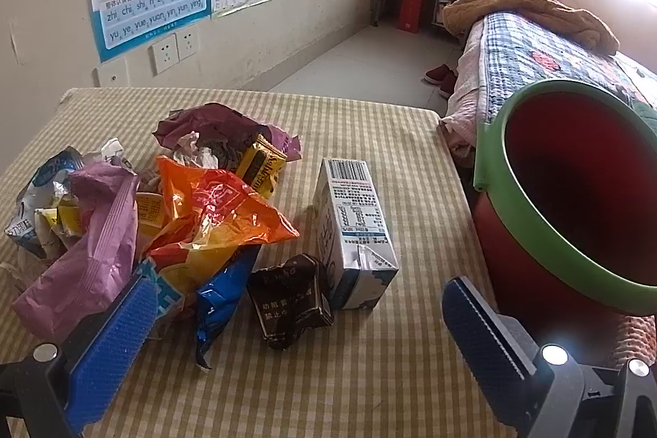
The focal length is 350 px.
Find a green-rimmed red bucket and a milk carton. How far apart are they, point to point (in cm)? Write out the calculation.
Green-rimmed red bucket: at (586, 197), depth ≈ 33.7 cm
Milk carton: at (356, 226), depth ≈ 23.7 cm
Offset in the image plane ≈ 32.4 cm
Depth offset = 33.7 - 23.7 = 10.0 cm
Total distance = √(offset in the image plane² + depth offset²) = √(32.4² + 10.0²) = 33.9 cm
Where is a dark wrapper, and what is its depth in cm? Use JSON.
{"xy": [292, 301], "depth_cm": 22.6}
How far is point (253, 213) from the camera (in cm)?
24.1
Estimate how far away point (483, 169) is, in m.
0.256
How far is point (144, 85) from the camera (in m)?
0.855
